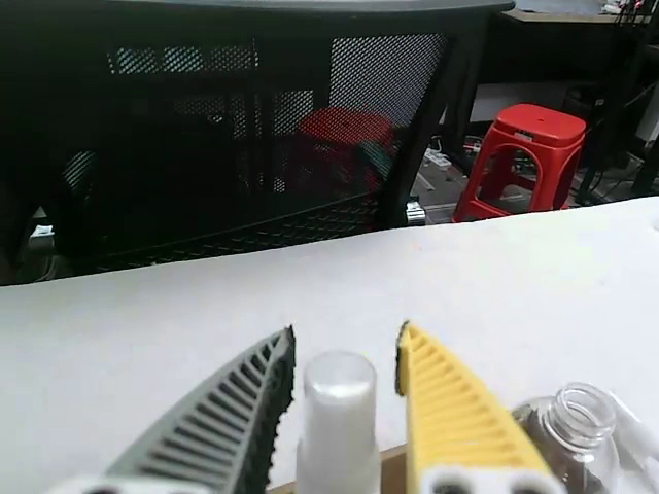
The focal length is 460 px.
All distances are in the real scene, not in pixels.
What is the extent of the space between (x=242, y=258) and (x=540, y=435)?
29.2 cm

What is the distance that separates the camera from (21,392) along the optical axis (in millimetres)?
293

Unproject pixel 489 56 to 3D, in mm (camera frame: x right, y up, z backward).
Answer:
(696, 844, -2046)

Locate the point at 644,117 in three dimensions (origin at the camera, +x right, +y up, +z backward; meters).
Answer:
(1.420, 0.593, -2.106)

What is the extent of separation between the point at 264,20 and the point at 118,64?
0.131 metres

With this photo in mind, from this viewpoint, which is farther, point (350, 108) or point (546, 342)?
point (350, 108)

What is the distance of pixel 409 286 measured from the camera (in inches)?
15.48

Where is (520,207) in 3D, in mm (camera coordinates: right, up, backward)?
(716, 155, -1758)

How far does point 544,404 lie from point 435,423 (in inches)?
4.41

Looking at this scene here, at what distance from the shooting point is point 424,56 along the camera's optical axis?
0.448m

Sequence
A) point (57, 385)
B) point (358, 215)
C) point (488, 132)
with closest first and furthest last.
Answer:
point (57, 385), point (358, 215), point (488, 132)

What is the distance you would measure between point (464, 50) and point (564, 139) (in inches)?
52.95

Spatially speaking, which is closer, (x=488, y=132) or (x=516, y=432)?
(x=516, y=432)

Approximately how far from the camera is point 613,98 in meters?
2.048

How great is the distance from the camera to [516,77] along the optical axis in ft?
6.997

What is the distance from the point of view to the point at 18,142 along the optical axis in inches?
16.82

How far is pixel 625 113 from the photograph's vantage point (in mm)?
2098

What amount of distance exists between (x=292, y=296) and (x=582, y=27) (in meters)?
2.222

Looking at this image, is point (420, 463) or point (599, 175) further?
point (599, 175)

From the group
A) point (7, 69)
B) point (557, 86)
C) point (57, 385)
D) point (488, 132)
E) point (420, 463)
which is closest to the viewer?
point (420, 463)

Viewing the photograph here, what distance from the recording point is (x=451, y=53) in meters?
0.446

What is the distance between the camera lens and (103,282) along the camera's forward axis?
0.382m
